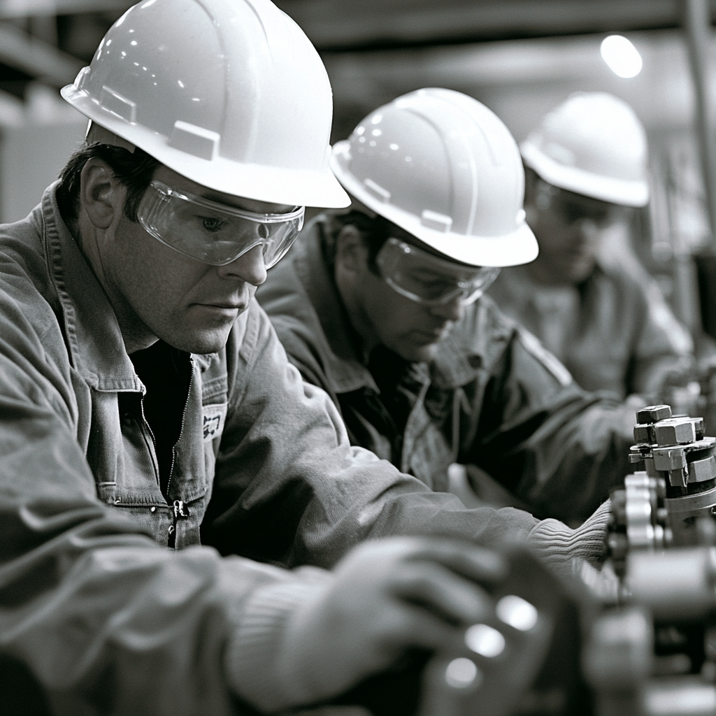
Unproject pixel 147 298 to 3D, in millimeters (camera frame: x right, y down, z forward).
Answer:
(-379, -108, 1692)

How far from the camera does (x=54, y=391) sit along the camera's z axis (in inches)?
56.2

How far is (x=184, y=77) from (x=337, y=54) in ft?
18.6

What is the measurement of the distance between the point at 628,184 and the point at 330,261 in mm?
2073

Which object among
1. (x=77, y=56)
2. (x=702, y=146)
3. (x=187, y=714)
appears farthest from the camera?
(x=77, y=56)

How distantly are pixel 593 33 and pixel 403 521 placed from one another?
5.48 m

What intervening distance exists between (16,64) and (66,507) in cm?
594

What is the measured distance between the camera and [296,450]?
6.40ft

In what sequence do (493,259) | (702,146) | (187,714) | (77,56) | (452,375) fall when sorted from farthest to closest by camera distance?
1. (77,56)
2. (702,146)
3. (452,375)
4. (493,259)
5. (187,714)

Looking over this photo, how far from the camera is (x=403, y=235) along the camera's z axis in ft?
7.99

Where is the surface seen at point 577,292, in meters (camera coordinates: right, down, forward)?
(1.04, -0.31, 4.44)

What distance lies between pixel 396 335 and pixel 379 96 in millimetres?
5974

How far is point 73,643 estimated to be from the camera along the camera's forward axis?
1.06m

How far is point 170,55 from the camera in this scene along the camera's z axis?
1.62 metres

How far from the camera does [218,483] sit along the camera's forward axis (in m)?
2.01

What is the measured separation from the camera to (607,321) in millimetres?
4398

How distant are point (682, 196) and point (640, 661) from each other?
4.51m

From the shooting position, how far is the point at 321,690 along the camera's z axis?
0.93 metres

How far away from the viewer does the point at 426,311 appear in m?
2.48

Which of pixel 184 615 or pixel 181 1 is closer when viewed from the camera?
pixel 184 615

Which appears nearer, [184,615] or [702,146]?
[184,615]

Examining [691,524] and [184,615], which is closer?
[184,615]

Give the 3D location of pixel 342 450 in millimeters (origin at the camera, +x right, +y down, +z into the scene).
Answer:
(-32, 198, 2012)
